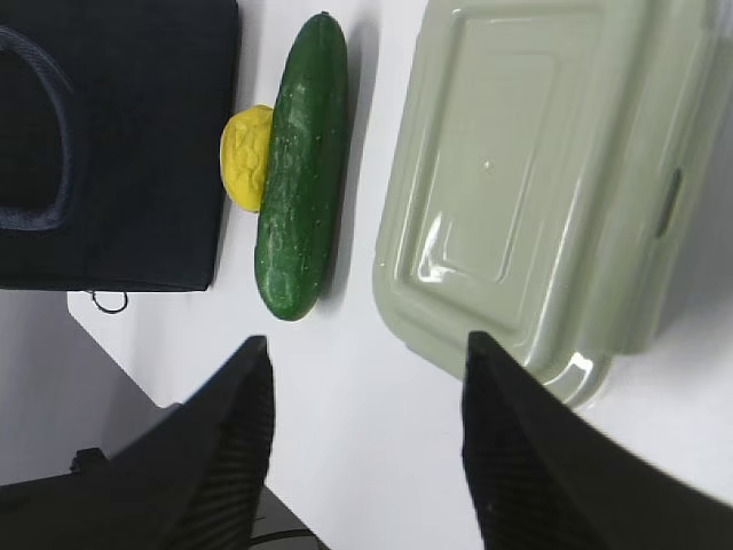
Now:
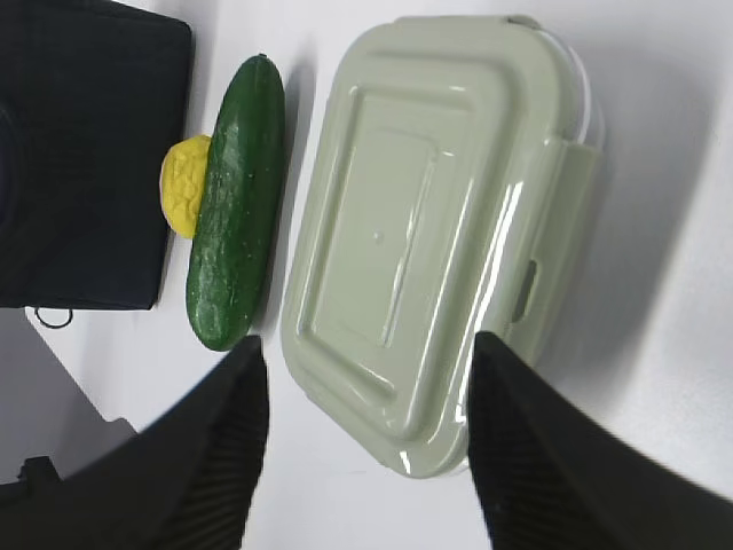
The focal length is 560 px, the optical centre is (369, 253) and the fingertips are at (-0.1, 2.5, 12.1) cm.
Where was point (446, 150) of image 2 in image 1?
[571, 63]
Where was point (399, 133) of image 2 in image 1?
[511, 53]
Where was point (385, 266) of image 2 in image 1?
[500, 195]
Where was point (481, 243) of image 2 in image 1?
[618, 157]
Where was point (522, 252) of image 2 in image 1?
[667, 160]
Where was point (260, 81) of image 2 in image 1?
[325, 39]
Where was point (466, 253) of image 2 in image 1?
[601, 170]
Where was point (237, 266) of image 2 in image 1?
[307, 231]
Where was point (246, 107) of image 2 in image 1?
[312, 65]
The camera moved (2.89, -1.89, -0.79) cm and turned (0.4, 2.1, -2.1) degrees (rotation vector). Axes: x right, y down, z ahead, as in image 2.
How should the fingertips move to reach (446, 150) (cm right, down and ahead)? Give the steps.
Match in image 1: (571, 63)
Lens distortion: small
Corrected for the turn = (571, 63) rotated by (-0.4, -2.1, 2.1) degrees = (554, 77)
Shift in x = 554 - 446 = 108 px
Pixels from centre = 554 - 369 = 185 px
Depth = (focal length · move right - pixels from centre · move ahead) / shift = (560 · 2.89 - 185 · (-0.79)) / 108 = (1618.4 - (-146.15)) / 108 = 1764.55 / 108 = 16.3 cm
Right of the camera = (x - centre x) · depth / focal length = (446 - 369) · 16.3 / 560 = 2.2 cm
Down from the camera = (y - centre y) · depth / focal length = (150 - 253) · 16.3 / 560 = -3.0 cm
From the fingertips = (right, down, depth) - fingertips = (2.2, -3.0, 16.3) - (-0.1, 2.5, 12.1) = (2.3, -5.5, 4.2) cm
Between the fingers? no
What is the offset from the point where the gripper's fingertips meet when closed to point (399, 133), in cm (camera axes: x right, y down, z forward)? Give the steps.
Match in image 1: (511, 53)
Lens distortion: small
Corrected for the turn = (511, 53) rotated by (-0.4, -2.1, 2.1) degrees = (496, 64)
Shift in x = 496 - 399 = 97 px
Pixels from centre = 496 - 369 = 127 px
Depth = (focal length · move right - pixels from centre · move ahead) / shift = (560 · 2.89 - 127 · (-0.79)) / 97 = (1618.4 - (-100.33)) / 97 = 1718.73 / 97 = 17.7 cm
Right of the camera = (x - centre x) · depth / focal length = (399 - 369) · 17.7 / 560 = 0.9 cm
Down from the camera = (y - centre y) · depth / focal length = (133 - 253) · 17.7 / 560 = -3.8 cm
From the fingertips = (right, down, depth) - fingertips = (0.9, -3.8, 17.7) - (-0.1, 2.5, 12.1) = (1.0, -6.3, 5.6) cm
Between the fingers? no
